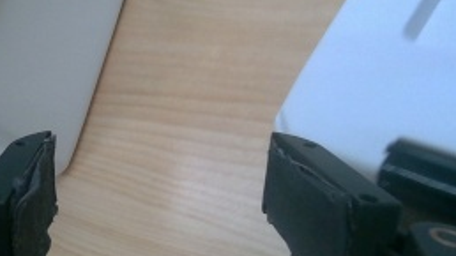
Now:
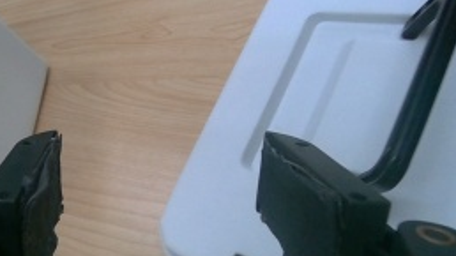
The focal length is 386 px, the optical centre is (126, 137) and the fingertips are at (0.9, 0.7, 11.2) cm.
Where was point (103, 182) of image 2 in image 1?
[194, 87]
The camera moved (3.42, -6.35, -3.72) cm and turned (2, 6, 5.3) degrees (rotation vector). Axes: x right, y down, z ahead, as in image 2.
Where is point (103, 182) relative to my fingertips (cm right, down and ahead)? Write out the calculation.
Same point in image 1: (194, 87)
Lens distortion: small
With the camera's turn undone = (194, 87) rotated by (-2, -6, -5.3) degrees = (149, 97)
Parallax in y = 97 - 182 = -85 px
Pixels from centre = 97 - 137 = -40 px
Depth = (focal length * move down - pixels from centre * move ahead) / parallax = (386 * (-6.35) - (-40) * (-3.72)) / (-85) = (-2451.1 - 148.8) / (-85) = -2599.9 / (-85) = 30.6 cm
Right of the camera = (x - centre x) * depth / focal length = (103 - 126) * 30.6 / 386 = -1.8 cm
Down from the camera = (y - centre y) * depth / focal length = (182 - 137) * 30.6 / 386 = 3.6 cm
From the fingertips = (right, down, depth) - fingertips = (-1.8, 3.6, 30.6) - (0.9, 0.7, 11.2) = (-2.7, 2.9, 19.4) cm
Is that point where the fingertips would close? no
